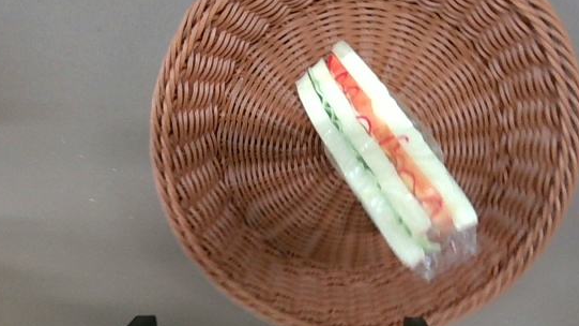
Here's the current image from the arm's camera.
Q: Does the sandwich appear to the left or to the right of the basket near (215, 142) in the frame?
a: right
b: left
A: a
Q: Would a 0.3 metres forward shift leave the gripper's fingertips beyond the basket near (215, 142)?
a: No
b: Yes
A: b
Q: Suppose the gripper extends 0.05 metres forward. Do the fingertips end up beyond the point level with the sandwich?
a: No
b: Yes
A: a
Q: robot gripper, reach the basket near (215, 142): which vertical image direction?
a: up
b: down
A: a
